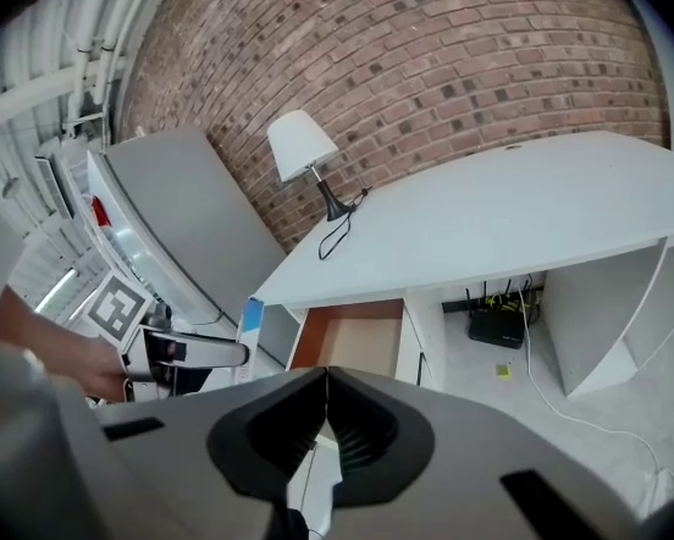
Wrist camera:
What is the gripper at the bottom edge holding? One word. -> Nothing
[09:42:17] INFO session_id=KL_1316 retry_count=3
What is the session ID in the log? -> The session ID is KL_1316.
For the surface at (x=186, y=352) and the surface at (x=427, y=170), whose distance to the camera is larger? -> Looks like the surface at (x=427, y=170).
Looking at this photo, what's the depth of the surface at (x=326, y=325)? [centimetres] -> Approximately 57.1 cm.
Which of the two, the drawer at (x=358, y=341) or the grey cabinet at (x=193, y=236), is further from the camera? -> That's the grey cabinet.
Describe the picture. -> A fisheye view shows a white desk with a lamp and an open drawer against a brick wall, with a person's arm and a second gripper holding a blue and white item at the left.
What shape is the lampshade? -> A tapered cylinder
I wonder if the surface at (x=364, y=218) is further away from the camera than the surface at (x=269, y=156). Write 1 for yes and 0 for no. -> 0
